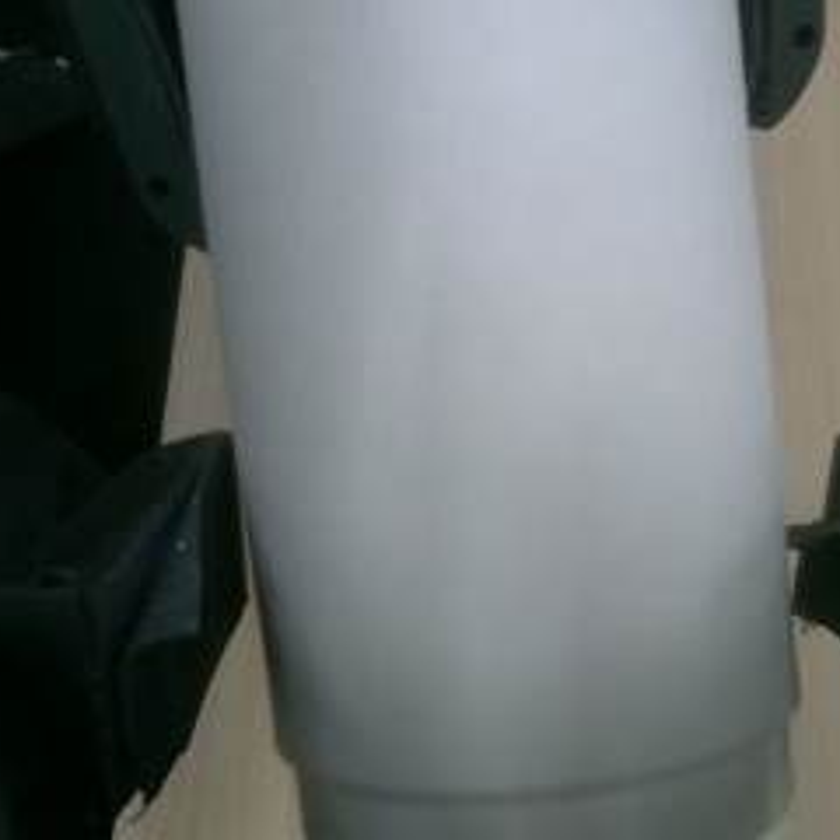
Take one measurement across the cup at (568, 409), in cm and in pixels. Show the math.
Physical size ≈ 5.3 cm
Edge pixels: (237, 441), (770, 391)
Size in pixels = sqrt((770 - 237)^2 + (441 - 391)^2) = 535 px
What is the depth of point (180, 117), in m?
0.098
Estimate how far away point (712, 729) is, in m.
0.072
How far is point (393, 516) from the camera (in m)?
0.068
